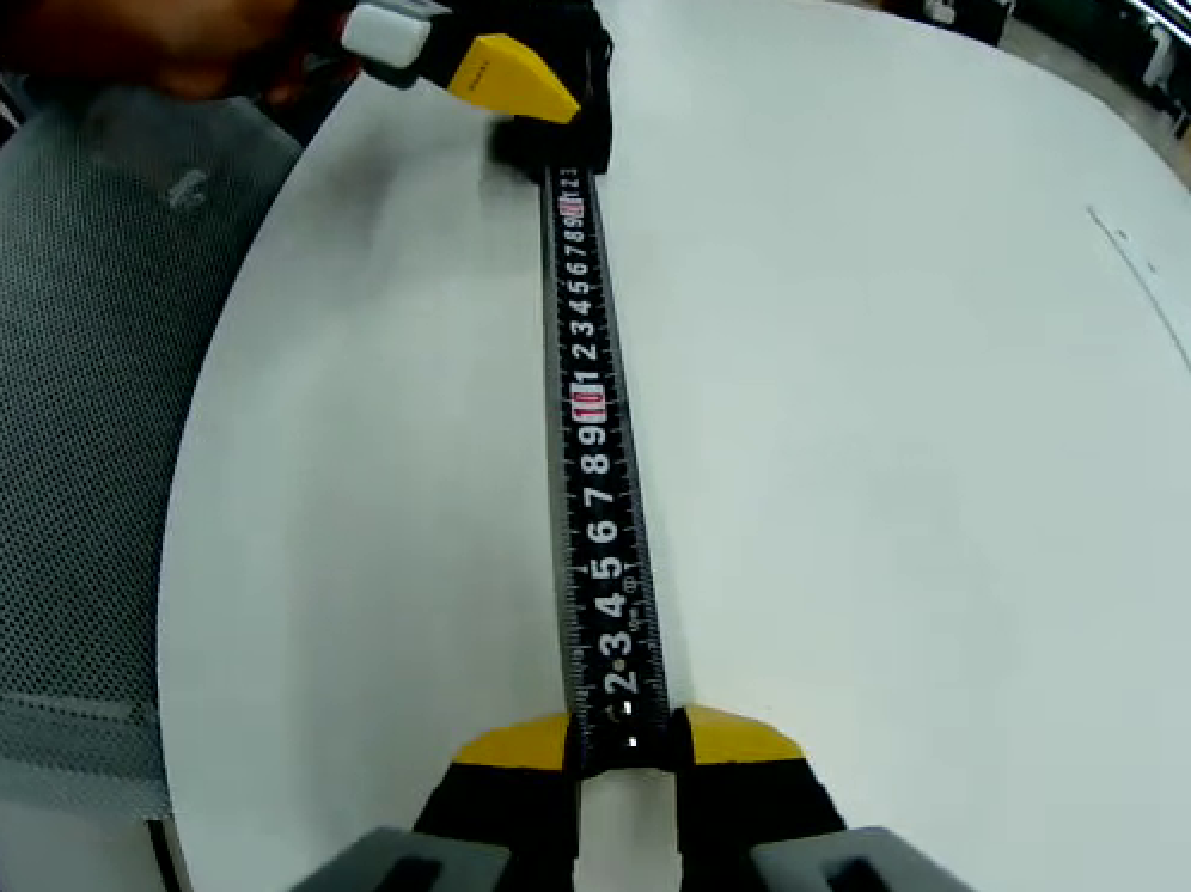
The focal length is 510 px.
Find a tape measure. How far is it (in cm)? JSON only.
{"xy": [615, 675], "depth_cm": 11.4}
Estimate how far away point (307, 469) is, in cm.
16.0
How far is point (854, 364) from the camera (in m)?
0.17
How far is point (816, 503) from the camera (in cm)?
14.9
